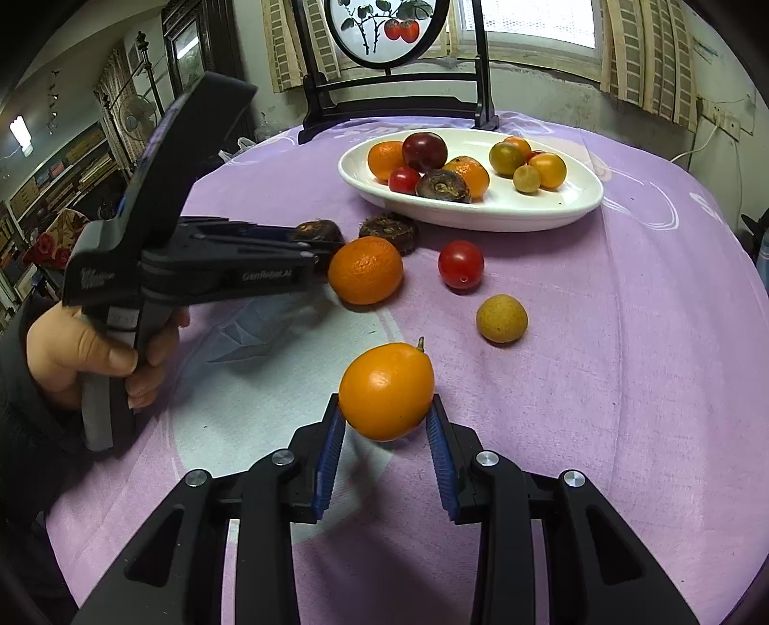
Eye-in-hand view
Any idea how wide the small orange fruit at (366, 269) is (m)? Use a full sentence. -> Width-wise, the small orange fruit at (366, 269) comes in at 0.04 metres.
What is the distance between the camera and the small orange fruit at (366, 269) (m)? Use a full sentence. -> From where the picture was taken, the small orange fruit at (366, 269) is about 0.16 metres away.
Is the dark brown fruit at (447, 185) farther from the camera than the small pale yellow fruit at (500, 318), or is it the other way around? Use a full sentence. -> As for the dark brown fruit at (447, 185) and the small pale yellow fruit at (500, 318), the farther away is the dark brown fruit.
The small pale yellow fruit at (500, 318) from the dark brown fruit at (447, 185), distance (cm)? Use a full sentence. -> A string stretched from the small pale yellow fruit at (500, 318) to the dark brown fruit at (447, 185) would measure 11 centimetres.
